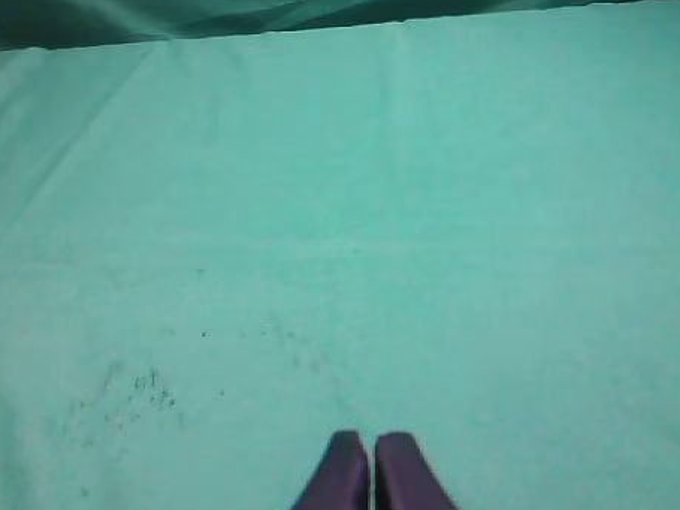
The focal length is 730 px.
From where the picture was taken, the spot at (84, 320) is about 0.38 m away.
For the spot at (62, 232) versus the spot at (141, 495), the deeper object is the spot at (62, 232).
Measured from the camera, the spot at (531, 231) is 0.39 m away.
From where the picture was taken, the spot at (79, 380) is about 0.35 m away.
The depth of the spot at (193, 486) is 0.29 m.
The spot at (245, 495) sits 0.28 m from the camera.
The real-world distance between the spot at (141, 495) and the spot at (193, 486) is approximately 0.02 m.
